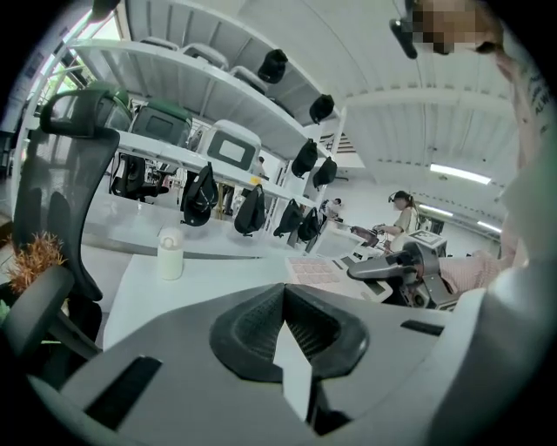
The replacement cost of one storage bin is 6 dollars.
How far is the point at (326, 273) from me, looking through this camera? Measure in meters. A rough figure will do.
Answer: The estimated depth of the point at (326, 273) from the camera is 0.20 m.
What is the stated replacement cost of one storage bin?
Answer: 6 dollars
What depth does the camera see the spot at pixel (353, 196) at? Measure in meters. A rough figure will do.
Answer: Measured from the camera, the spot at pixel (353, 196) is 4.21 m away.
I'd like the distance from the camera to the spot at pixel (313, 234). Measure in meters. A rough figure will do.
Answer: From where the picture was taken, the spot at pixel (313, 234) is about 1.02 m away.
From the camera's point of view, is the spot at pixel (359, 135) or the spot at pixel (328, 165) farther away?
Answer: Of the spot at pixel (328, 165) and the spot at pixel (359, 135), the one farther from the camera is the spot at pixel (359, 135).
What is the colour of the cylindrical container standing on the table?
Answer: White
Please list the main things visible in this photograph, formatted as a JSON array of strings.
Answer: ["office chair", "storage bins", "shelves", "hanging black bags", "white cylindrical container", "table", "people", "ceiling lights", "gripper"]
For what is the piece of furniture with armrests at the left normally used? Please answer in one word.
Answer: Sitting
